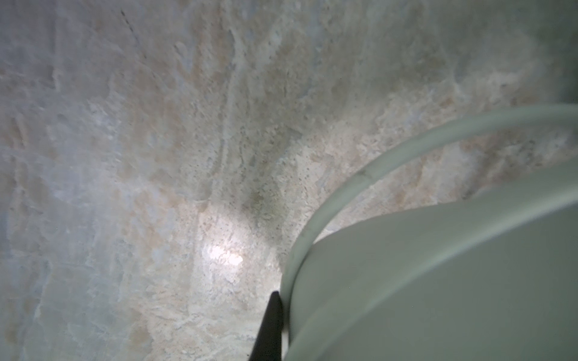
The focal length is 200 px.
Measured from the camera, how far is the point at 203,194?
0.331 feet

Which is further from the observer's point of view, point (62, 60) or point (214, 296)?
point (214, 296)

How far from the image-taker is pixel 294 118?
9.1 cm

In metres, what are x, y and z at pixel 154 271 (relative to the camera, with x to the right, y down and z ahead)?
(-0.073, 0.045, 0.114)

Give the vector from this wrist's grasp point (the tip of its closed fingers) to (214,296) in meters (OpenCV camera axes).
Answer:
(-0.041, 0.011, 0.027)

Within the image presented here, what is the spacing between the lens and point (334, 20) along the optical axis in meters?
0.080

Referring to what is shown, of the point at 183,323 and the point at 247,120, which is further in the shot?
the point at 183,323

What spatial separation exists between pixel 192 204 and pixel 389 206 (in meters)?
0.101

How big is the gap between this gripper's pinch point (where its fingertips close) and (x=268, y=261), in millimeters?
25

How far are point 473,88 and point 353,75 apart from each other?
2.16 inches

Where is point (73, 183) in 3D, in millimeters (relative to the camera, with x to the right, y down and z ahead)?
(-101, -1, 96)

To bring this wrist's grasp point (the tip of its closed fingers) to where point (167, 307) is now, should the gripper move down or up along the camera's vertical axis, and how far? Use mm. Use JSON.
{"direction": "down", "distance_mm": 17}

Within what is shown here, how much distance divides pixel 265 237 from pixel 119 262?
81 mm

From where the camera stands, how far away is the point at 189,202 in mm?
102

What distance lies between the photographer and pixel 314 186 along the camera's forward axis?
0.333ft

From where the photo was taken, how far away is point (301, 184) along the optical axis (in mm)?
101

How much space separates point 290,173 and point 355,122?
37 mm

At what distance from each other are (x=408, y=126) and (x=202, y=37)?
0.314 feet

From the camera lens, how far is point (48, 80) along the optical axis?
0.083m

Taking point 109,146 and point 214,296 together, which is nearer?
point 109,146

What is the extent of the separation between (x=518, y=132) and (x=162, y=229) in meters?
0.182

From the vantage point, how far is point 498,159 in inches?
3.97

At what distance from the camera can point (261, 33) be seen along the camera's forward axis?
0.081 meters

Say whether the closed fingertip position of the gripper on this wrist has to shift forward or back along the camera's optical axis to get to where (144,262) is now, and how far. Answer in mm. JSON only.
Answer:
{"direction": "forward", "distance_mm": 17}

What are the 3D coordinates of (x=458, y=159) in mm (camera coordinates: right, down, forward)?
(86, -12, 100)
